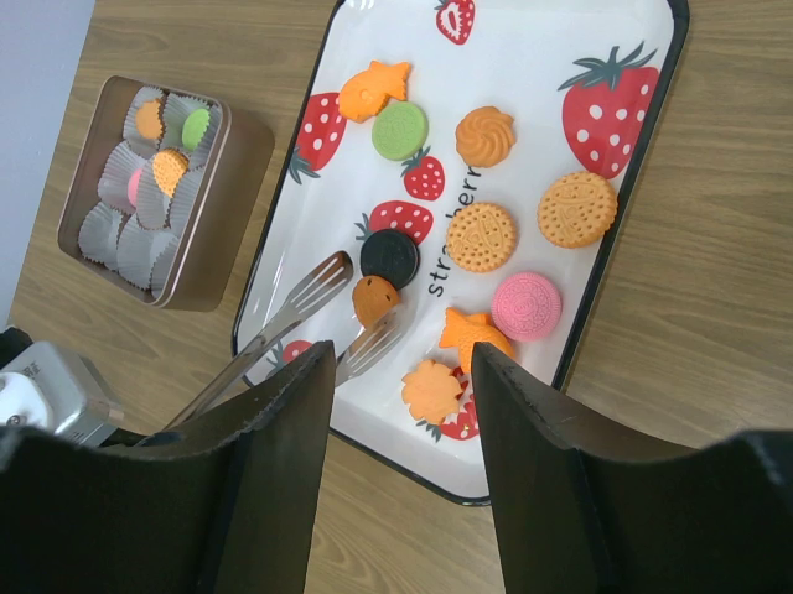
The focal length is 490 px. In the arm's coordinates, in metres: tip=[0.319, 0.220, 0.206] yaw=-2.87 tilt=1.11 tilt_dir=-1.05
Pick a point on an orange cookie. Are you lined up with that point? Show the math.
Orange cookie: pixel (576, 213)
Where the gripper would land if it went straight down: (532, 367)
Error right in the picture ≈ 0.036 m
Error up in the picture ≈ 0.090 m
Picture right, in the arm's axes = (cos(yaw), sin(yaw)) = (cos(-2.87), sin(-2.87)) = (-0.963, -0.268)
Picture up, in the arm's axes = (-sin(yaw), cos(yaw)) = (0.268, -0.963)
Move = error right · picture right + error up · picture up = 0.036 · (-0.963, -0.268) + 0.090 · (0.268, -0.963) = (-0.011, -0.096) m
Target = tip + move = (0.319, 0.220) + (-0.011, -0.096) = (0.308, 0.124) m
Distance to move = √((-0.011)² + (-0.096)²) = 0.097 m
Lined up (within 0.02 m)? 0.097 ≥ 0.02, so no
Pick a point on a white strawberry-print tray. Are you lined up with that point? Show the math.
White strawberry-print tray: pixel (579, 68)
Where the gripper would land if it went straight down: (532, 367)
Error right in the picture ≈ 0.044 m
Error up in the picture ≈ 0.190 m
Picture right, in the arm's axes = (cos(yaw), sin(yaw)) = (cos(-2.87), sin(-2.87)) = (-0.963, -0.268)
Picture up, in the arm's axes = (-sin(yaw), cos(yaw)) = (0.268, -0.963)
Move = error right · picture right + error up · picture up = 0.044 · (-0.963, -0.268) + 0.190 · (0.268, -0.963) = (0.009, -0.195) m
Target = tip + move = (0.319, 0.220) + (0.009, -0.195) = (0.328, 0.025) m
Distance to move = √(0.009² + (-0.195)²) = 0.195 m
Lined up (within 0.02 m)? 0.195 ≥ 0.02, so no
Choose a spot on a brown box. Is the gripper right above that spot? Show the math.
Brown box: pixel (240, 151)
Where the gripper would land if it went straight down: (532, 367)
Error right in the picture ≈ -0.220 m
Error up in the picture ≈ 0.182 m
Picture right, in the arm's axes = (cos(yaw), sin(yaw)) = (cos(-2.87), sin(-2.87)) = (-0.963, -0.268)
Picture up, in the arm's axes = (-sin(yaw), cos(yaw)) = (0.268, -0.963)
Move = error right · picture right + error up · picture up = -0.220 · (-0.963, -0.268) + 0.182 · (0.268, -0.963) = (0.261, -0.116) m
Target = tip + move = (0.319, 0.220) + (0.261, -0.116) = (0.580, 0.104) m
Distance to move = √(0.261² + (-0.116)²) = 0.286 m
Lined up (within 0.02 m)? 0.286 ≥ 0.02, so no
